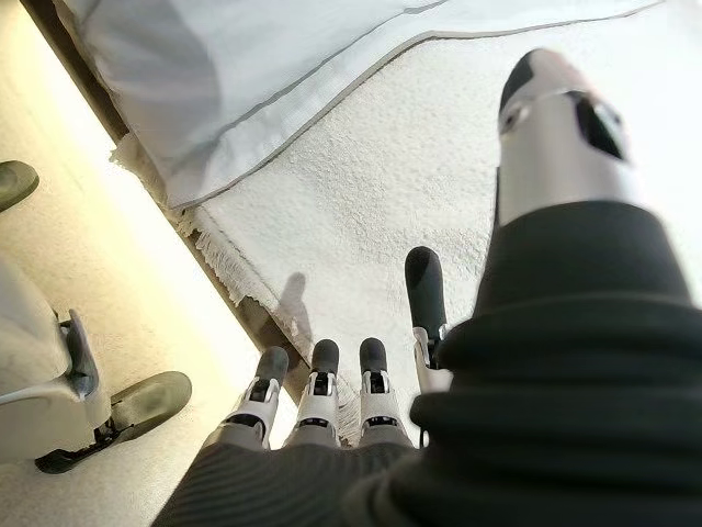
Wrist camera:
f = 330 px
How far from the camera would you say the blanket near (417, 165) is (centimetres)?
29.8
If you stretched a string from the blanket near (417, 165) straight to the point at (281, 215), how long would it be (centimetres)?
13.9
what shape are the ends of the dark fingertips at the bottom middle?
rounded
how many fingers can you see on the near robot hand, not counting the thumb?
There are four fingers visible besides the thumb.
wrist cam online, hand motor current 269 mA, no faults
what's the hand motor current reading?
The hand motor current is 269 mA.
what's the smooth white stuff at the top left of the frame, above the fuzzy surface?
white fabric with a darker edge
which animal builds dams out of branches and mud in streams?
a beaver
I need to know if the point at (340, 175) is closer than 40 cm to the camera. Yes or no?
yes
